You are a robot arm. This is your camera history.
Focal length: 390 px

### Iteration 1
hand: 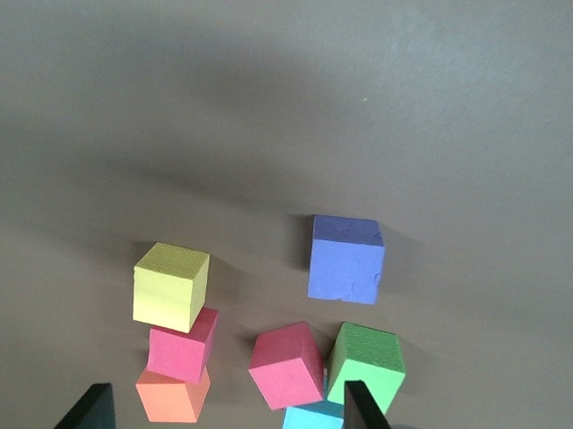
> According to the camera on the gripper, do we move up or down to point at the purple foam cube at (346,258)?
up

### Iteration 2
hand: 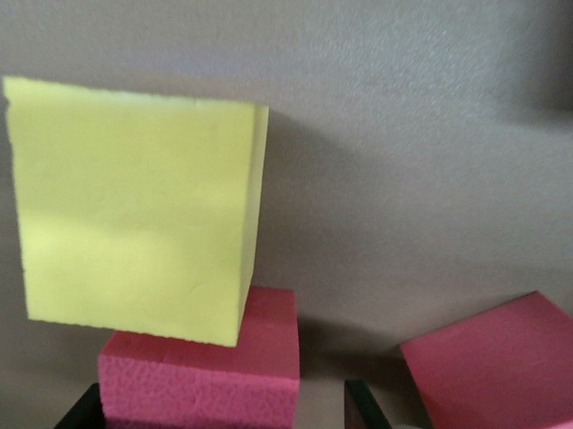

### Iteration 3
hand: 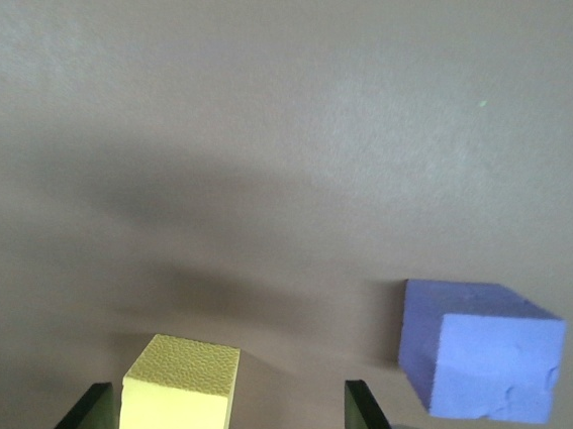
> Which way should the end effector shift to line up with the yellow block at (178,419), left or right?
left
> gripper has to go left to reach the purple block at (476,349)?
no
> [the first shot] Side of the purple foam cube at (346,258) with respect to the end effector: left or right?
right
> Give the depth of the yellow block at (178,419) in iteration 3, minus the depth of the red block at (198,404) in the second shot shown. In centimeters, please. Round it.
10
